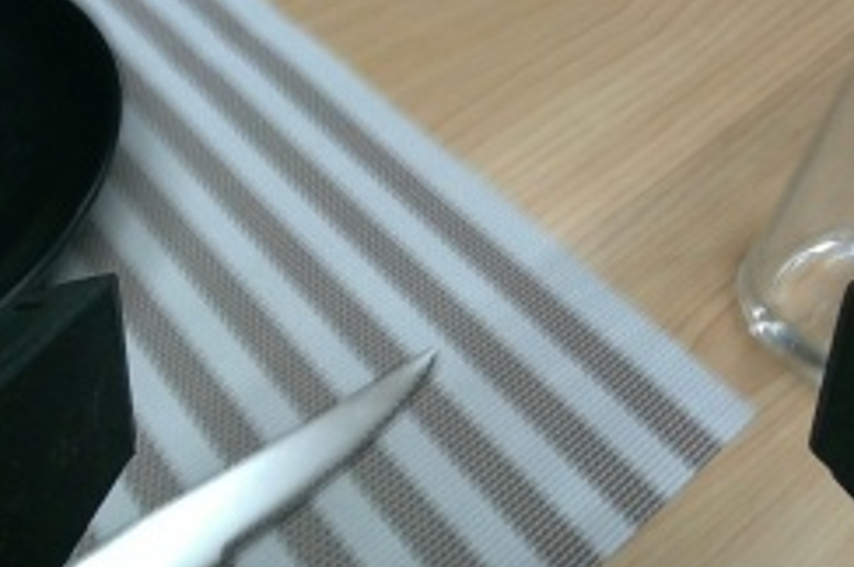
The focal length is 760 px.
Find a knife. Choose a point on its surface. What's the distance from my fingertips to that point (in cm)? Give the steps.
Where the fingertips would meet: at (467, 338), depth ≈ 11.4 cm
Knife: at (169, 551), depth ≈ 18.0 cm
Forward = object depth - fingertip depth = 18.0 - 11.4 = 6.6 cm
Right of the fingertips ≈ -6.5 cm
Down from the fingertips ≈ 5.5 cm
Distance = √(forward² + right² + down²) = √(6.6² + (-6.5)² + 5.5²) = 10.8 cm
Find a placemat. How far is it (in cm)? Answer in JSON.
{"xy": [316, 253], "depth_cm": 23.5}
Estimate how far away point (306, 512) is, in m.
0.19
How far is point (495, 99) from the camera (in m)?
0.28
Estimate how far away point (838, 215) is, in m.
0.17
